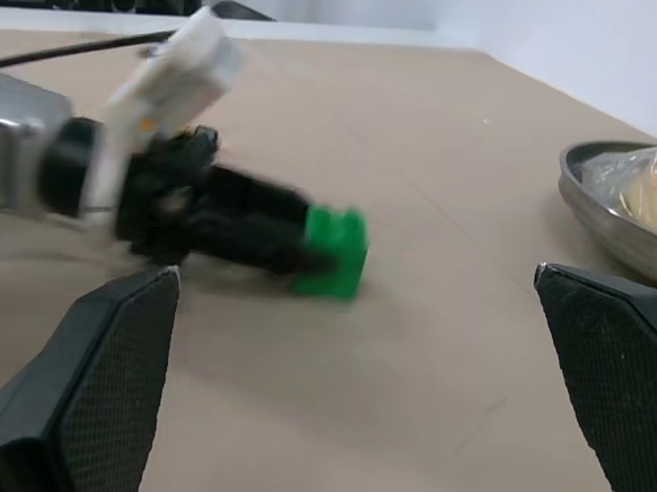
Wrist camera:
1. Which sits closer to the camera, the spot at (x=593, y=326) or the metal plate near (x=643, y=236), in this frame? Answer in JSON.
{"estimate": "spot at (x=593, y=326)"}
